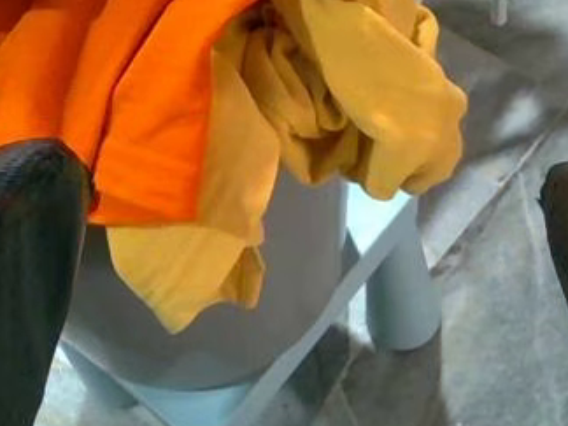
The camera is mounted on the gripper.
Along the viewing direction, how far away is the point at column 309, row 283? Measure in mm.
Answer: The point at column 309, row 283 sits about 514 mm away.
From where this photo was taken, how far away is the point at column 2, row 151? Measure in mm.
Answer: Around 93 mm.
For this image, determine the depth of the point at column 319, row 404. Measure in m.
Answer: The point at column 319, row 404 sits about 0.829 m away.
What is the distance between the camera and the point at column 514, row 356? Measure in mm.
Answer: The camera is 830 mm from the point at column 514, row 356.
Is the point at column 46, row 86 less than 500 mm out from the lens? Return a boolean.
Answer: True
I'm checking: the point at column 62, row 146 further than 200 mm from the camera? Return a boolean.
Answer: False
